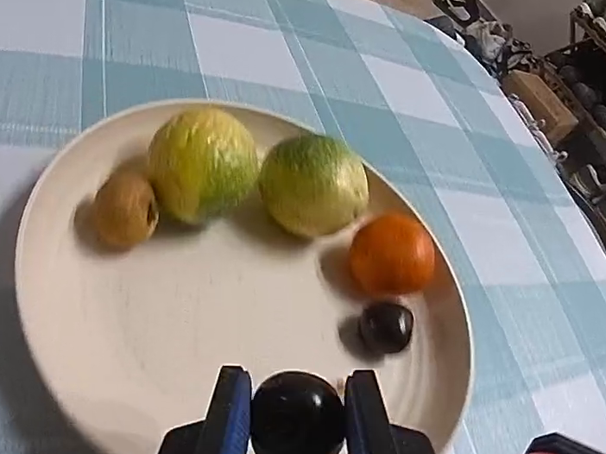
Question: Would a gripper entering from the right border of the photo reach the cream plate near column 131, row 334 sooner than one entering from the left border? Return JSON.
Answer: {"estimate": "no"}

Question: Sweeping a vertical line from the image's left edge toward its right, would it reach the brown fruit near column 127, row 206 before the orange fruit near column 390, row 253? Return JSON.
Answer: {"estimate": "yes"}

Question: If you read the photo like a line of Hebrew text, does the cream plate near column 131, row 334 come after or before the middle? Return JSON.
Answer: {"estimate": "after"}

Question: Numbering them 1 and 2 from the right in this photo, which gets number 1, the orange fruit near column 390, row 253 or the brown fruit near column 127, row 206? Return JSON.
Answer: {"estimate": "the orange fruit"}

